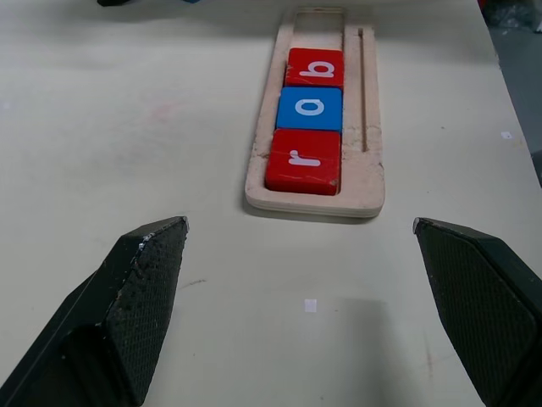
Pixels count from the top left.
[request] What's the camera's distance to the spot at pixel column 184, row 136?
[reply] That's 0.175 m.
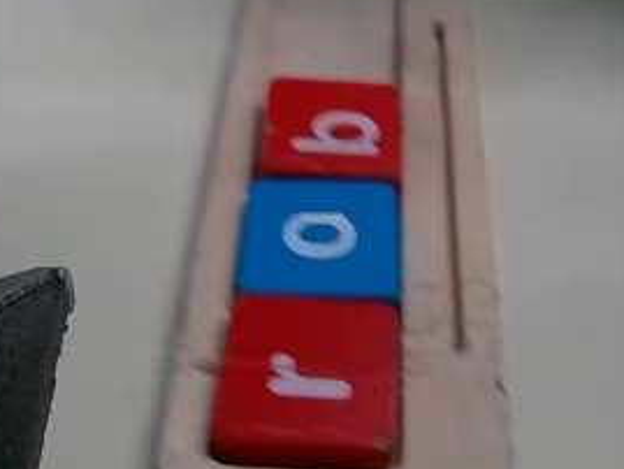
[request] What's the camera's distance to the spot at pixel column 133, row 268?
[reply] That's 0.191 m.
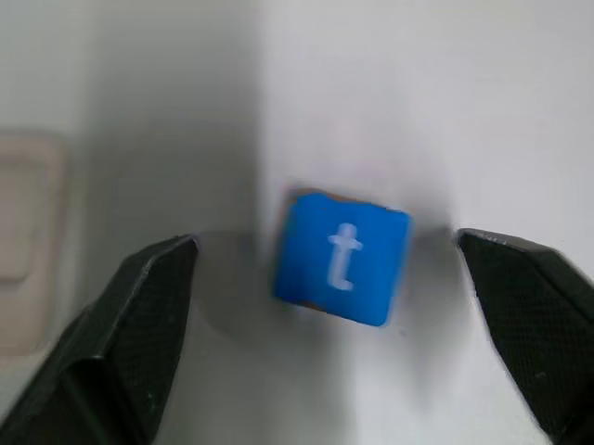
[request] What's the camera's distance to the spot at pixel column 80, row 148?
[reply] That's 0.105 m.
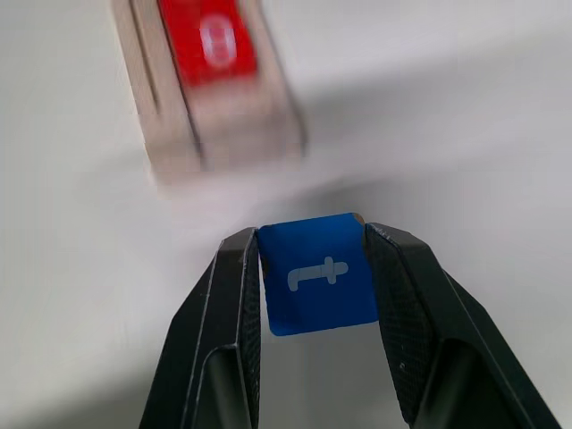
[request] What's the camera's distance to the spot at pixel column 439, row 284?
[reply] That's 0.067 m.
